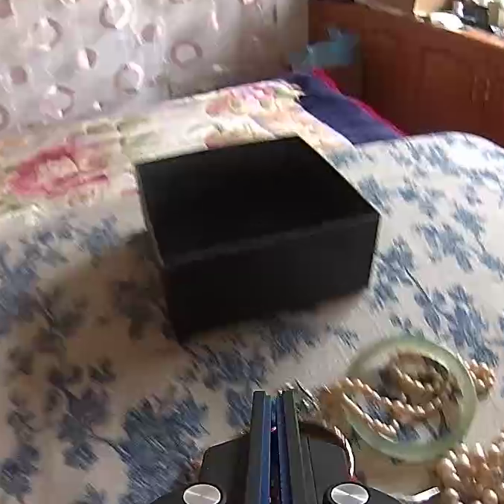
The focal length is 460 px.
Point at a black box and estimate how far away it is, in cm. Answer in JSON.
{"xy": [292, 240], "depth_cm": 24.3}
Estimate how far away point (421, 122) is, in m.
1.674
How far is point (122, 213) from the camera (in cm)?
36.6
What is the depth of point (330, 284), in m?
0.277
